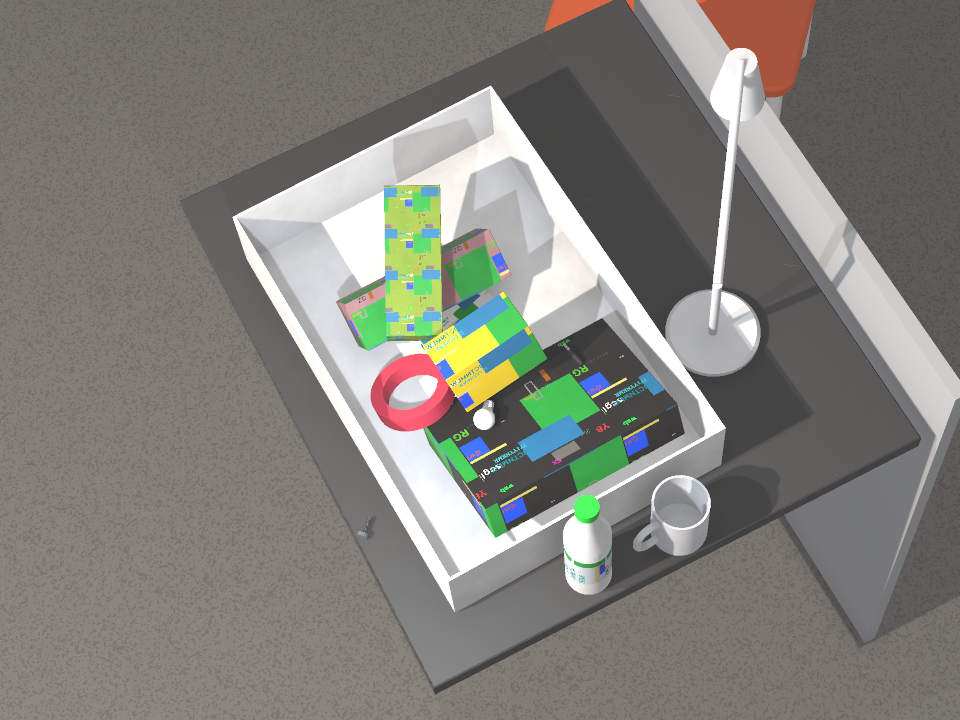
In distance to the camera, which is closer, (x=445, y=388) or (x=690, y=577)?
(x=445, y=388)

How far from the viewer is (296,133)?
12.981 ft

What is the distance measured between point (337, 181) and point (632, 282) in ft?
1.404

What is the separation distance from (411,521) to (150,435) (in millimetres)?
1287

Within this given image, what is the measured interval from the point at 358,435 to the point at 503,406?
7.53 inches

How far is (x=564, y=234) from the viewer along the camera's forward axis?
2787 millimetres

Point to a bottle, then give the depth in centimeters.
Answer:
(587, 548), 243.7 centimeters

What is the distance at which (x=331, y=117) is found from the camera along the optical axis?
396.8 centimetres

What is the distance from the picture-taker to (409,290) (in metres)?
2.614

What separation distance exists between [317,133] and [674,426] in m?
1.593

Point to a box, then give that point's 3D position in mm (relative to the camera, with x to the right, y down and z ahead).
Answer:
(485, 351), at (7, -11, 2525)

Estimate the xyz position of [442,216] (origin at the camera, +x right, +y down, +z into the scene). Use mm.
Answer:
(-53, -201, 2823)

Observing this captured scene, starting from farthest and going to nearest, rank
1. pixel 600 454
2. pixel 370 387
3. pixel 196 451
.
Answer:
pixel 196 451
pixel 370 387
pixel 600 454

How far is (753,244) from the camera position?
2.779m

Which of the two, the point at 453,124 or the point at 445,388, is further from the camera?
the point at 453,124

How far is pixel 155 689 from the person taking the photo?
3482mm

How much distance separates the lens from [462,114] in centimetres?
278.9

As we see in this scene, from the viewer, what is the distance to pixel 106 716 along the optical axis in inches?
136.48

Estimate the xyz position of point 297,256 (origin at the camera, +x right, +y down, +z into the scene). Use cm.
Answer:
(-25.5, -14.4, 280.9)
